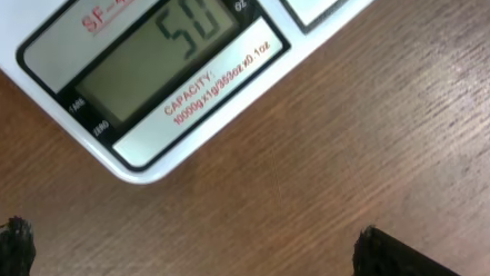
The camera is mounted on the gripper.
Would the display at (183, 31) remain out ahead of the end effector after it moves 8.8 centimeters forward? Yes or no? No.
Give the fingertip-relative position of the scale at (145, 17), gripper frame. Measure in cm. Move the gripper 1.6 centimeters to the left, 5.1 centimeters up and 4.1 centimeters forward.
Could you tell me how far to the left or right the display is from the fingers? Measure in cm. Close to 0.5 centimeters to the left.
